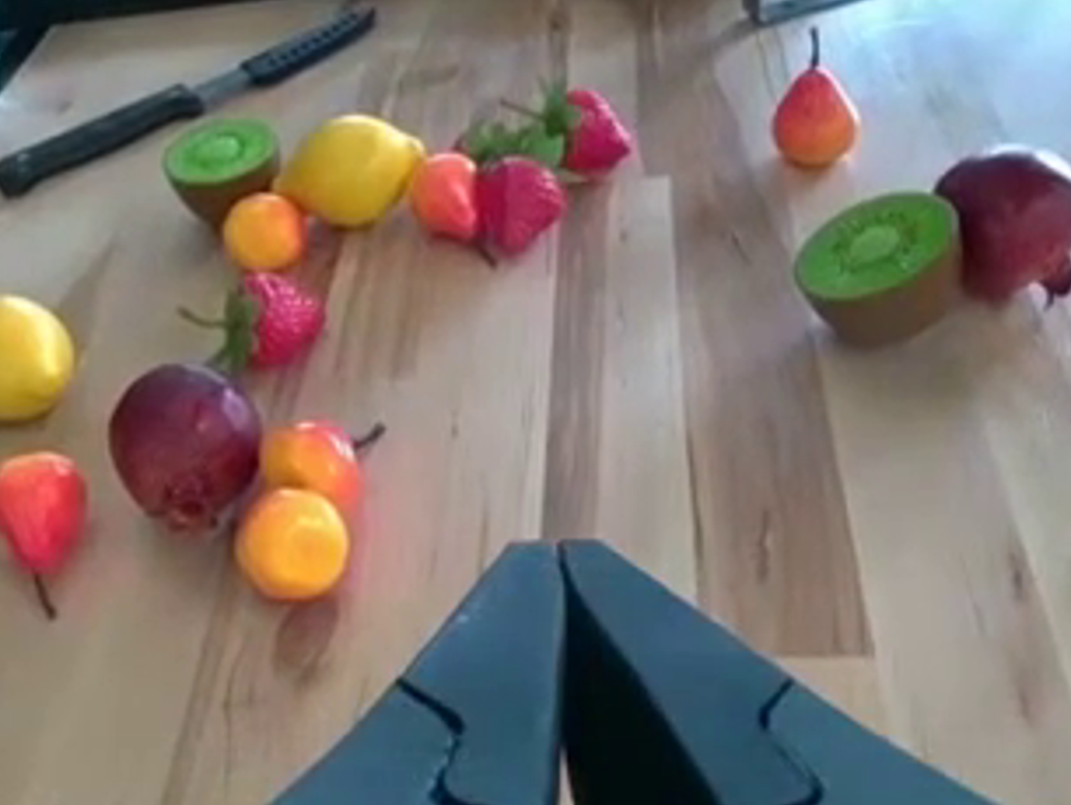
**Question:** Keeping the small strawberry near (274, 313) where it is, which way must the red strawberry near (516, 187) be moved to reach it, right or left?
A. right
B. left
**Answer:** B. left

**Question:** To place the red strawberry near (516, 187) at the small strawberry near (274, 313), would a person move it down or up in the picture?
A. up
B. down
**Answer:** B. down

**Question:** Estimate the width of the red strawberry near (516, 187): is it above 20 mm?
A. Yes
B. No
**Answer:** A. Yes

